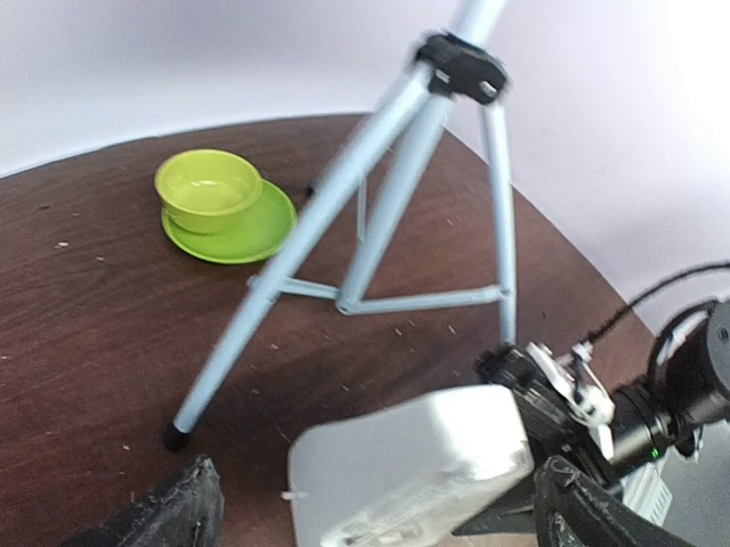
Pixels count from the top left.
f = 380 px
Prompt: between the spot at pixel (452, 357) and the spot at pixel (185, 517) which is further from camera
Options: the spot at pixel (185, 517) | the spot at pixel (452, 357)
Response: the spot at pixel (452, 357)

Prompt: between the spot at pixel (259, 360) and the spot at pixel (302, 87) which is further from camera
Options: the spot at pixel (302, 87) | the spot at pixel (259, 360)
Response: the spot at pixel (302, 87)

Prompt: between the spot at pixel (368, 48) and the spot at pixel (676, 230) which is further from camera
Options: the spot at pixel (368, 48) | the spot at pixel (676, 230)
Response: the spot at pixel (368, 48)

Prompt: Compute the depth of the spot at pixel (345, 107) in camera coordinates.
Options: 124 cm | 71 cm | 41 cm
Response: 71 cm

